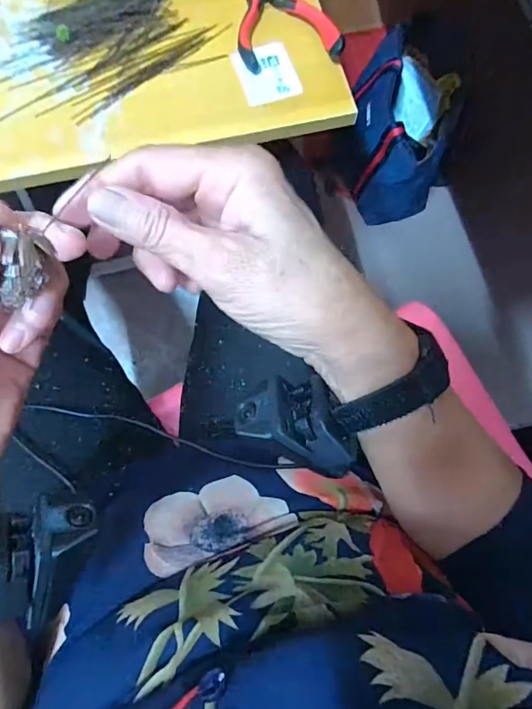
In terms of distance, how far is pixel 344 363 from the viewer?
0.20 m

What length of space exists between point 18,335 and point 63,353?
0.30 metres

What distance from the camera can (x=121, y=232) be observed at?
0.18 meters

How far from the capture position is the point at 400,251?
35.28 inches

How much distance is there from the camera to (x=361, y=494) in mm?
317

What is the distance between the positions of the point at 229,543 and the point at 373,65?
0.81 meters

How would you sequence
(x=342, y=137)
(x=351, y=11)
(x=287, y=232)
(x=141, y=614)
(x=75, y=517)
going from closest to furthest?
(x=287, y=232), (x=75, y=517), (x=141, y=614), (x=342, y=137), (x=351, y=11)

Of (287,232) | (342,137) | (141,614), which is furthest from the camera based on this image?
(342,137)

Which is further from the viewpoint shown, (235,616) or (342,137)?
(342,137)

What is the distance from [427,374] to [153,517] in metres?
0.20

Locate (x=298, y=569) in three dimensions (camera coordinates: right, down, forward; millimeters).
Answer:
(17, 115, 242)

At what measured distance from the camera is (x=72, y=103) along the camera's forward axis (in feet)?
1.29

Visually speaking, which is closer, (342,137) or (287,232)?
(287,232)

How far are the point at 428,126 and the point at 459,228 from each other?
21.2cm

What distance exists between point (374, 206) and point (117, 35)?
0.54 m

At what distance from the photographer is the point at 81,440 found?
41.3cm

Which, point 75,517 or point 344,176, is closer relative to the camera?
point 75,517

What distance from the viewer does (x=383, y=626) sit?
22.3 centimetres

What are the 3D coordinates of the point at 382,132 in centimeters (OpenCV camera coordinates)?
(18.9, -35.9, 73.3)

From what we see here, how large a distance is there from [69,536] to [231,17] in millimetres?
455

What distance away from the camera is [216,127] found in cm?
39.5

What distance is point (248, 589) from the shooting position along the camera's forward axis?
0.23m

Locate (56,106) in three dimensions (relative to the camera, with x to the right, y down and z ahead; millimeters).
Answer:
(-181, -215, 393)
